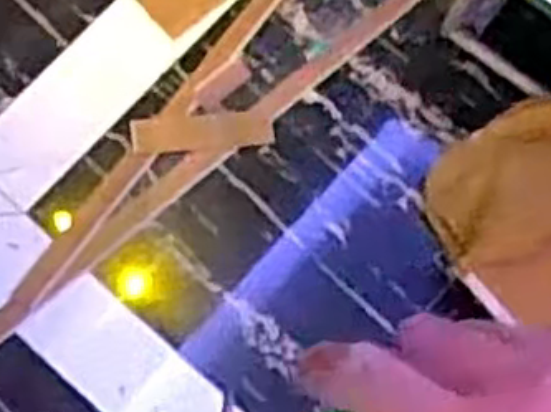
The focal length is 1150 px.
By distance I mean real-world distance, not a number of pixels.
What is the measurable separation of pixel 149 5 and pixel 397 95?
0.34m

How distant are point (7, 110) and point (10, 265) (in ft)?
0.63

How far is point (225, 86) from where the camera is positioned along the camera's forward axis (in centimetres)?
145.7

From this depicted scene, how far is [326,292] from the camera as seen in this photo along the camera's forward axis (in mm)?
1422

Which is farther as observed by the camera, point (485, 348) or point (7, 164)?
point (7, 164)

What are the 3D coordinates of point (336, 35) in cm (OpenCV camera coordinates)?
(7.7, -21.7, 147.8)

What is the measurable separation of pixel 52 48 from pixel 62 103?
7.2cm

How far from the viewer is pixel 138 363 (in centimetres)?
138.8

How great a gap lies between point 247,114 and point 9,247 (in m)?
0.34

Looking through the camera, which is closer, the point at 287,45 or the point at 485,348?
the point at 485,348

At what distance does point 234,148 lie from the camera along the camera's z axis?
1448mm

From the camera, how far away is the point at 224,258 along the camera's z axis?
1425mm

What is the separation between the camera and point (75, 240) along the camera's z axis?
4.620ft

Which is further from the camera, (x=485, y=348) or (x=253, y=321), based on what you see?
(x=253, y=321)

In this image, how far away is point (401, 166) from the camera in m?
1.45

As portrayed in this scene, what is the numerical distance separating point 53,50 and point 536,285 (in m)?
0.67

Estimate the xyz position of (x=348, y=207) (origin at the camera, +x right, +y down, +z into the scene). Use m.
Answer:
(0.090, 0.002, 1.443)

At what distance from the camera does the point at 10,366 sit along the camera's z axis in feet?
4.46

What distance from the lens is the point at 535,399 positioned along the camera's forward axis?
0.33 meters

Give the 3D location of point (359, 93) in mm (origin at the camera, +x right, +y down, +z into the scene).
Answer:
(106, -142, 1471)

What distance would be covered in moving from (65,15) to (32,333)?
15.98 inches
